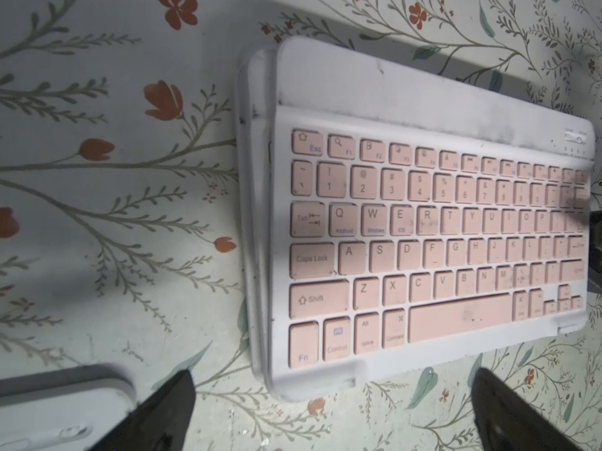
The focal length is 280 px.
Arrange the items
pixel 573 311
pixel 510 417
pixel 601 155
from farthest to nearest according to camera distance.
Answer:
pixel 601 155, pixel 573 311, pixel 510 417

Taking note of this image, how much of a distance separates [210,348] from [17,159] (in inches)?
4.04

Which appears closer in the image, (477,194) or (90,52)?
(90,52)

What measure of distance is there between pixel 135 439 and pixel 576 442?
47.8 cm

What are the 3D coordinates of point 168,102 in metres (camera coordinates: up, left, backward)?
(0.051, 0.057, -0.130)

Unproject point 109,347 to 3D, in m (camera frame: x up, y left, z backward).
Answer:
(-0.048, 0.080, -0.128)

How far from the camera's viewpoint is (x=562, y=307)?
0.176m

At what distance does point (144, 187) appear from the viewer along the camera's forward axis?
0.129 m

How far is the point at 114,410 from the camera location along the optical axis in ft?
0.424

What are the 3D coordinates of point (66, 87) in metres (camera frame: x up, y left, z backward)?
(0.050, 0.089, -0.118)

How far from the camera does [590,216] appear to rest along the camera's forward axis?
0.612ft

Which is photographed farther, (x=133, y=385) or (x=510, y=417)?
(x=133, y=385)

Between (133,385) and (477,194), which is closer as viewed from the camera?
(133,385)

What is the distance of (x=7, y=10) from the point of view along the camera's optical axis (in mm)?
111

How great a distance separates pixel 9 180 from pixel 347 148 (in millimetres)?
128

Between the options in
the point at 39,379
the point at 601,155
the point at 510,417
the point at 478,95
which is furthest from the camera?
the point at 601,155

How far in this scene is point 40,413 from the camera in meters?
0.120

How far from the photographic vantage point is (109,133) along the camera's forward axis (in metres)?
0.124

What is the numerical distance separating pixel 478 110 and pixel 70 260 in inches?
8.20

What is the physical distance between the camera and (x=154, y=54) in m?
0.128

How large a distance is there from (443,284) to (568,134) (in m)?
0.142

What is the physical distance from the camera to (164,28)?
128mm

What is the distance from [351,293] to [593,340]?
1.284 ft
